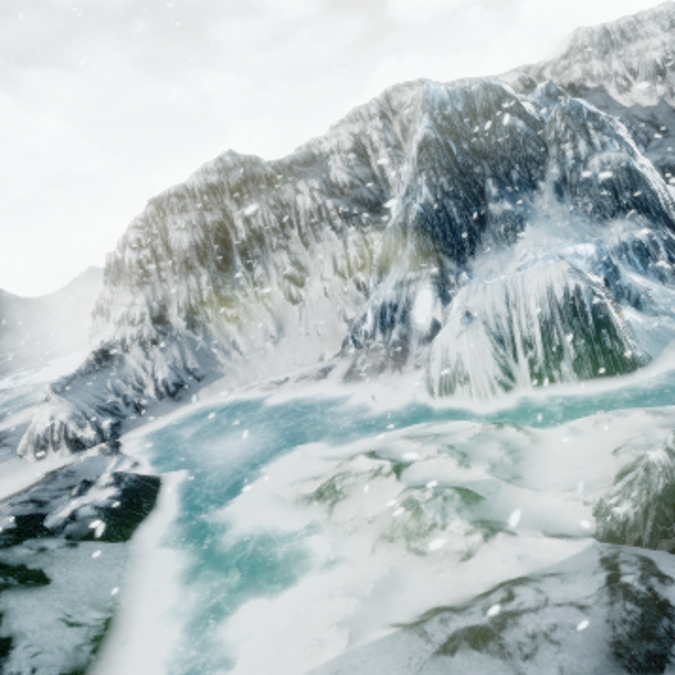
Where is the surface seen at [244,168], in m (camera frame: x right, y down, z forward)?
(-2.61, -4.68, 16.62)

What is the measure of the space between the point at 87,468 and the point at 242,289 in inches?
248

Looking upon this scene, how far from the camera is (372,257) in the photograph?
49.1 feet

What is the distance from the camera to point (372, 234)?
15323mm

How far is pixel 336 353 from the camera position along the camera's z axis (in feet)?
42.4

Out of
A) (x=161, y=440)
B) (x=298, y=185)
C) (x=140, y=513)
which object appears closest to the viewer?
(x=140, y=513)

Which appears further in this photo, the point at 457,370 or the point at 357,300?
the point at 357,300

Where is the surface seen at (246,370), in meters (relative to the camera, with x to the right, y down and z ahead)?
(-2.03, 0.72, 13.22)

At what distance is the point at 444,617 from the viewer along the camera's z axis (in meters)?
4.38

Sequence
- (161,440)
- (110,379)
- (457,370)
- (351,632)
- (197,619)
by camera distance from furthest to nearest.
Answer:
(110,379) > (161,440) > (457,370) > (197,619) > (351,632)

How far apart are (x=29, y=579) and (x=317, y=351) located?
7.96 m

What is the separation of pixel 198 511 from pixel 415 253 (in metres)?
7.03

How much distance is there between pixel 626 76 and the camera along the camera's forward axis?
16.1 metres

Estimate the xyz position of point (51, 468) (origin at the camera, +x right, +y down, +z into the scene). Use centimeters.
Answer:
(-523, 239, 1082)

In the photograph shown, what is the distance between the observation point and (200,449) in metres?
10.3

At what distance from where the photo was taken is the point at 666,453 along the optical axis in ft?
14.9

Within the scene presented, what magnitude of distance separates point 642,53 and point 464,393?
12.6m

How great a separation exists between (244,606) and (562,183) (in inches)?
433

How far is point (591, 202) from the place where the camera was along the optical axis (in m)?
12.3

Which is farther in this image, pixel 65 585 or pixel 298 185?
pixel 298 185

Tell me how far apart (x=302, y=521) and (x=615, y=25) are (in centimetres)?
1653

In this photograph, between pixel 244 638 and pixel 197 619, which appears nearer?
pixel 244 638

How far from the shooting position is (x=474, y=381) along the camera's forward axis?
8.65 meters
